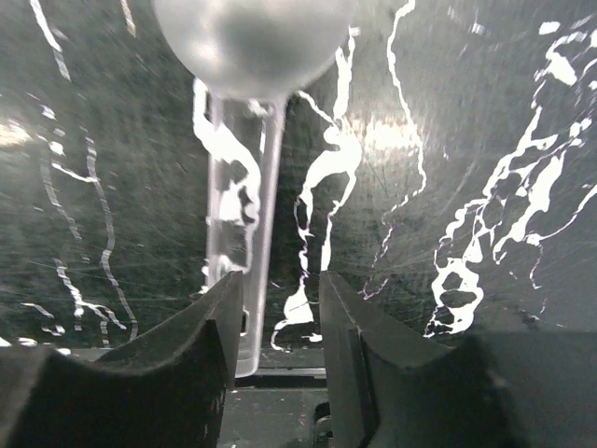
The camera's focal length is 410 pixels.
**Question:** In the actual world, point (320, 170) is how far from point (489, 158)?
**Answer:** About 6.8 centimetres.

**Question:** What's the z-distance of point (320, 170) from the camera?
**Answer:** About 16.3 centimetres.

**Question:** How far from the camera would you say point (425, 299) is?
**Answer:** About 19.5 centimetres.

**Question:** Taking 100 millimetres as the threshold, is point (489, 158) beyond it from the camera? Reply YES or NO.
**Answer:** YES.

